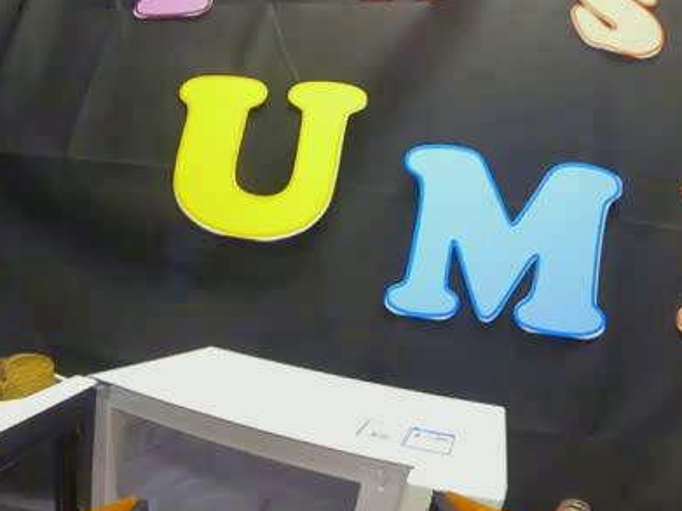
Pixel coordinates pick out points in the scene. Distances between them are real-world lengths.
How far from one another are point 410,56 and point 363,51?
0.280ft

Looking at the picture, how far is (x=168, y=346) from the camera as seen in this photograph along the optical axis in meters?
0.959

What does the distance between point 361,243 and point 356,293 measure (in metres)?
0.095

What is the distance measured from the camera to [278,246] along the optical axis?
3.094 feet

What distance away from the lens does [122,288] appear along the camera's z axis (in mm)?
973

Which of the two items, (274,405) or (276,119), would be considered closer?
(274,405)

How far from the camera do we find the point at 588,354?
2.749 ft

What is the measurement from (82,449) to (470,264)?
648 mm

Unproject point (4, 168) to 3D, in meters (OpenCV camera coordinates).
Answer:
(-0.701, -0.217, 1.009)

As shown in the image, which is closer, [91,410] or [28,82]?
[91,410]

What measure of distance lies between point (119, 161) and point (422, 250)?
590 millimetres

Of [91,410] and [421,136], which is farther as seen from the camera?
[421,136]

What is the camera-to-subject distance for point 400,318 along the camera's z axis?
900 millimetres

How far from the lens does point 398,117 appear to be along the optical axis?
3.043ft

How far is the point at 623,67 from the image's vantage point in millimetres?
865

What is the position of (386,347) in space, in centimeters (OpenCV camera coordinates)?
(7.6, 17.1, 90.0)

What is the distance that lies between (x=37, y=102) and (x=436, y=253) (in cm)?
88.8

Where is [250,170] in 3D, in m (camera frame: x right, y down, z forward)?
(-0.157, -0.170, 0.956)

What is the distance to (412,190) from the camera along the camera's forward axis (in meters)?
0.913

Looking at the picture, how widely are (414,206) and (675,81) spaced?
1.854ft

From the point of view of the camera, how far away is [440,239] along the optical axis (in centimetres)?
89.8
